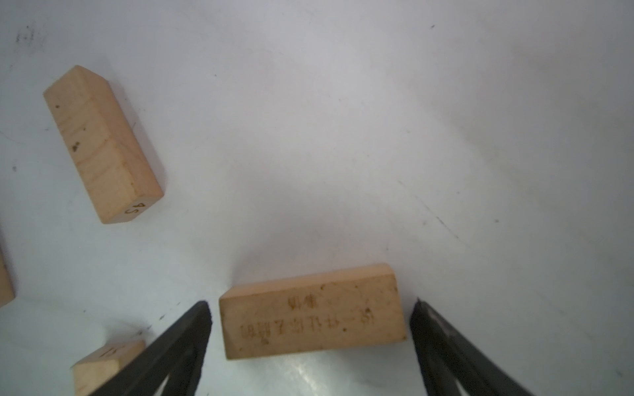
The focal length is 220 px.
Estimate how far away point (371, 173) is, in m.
0.10
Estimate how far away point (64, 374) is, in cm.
11.9
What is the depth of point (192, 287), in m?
0.11
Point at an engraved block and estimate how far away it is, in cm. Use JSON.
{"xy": [310, 322], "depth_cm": 9.1}
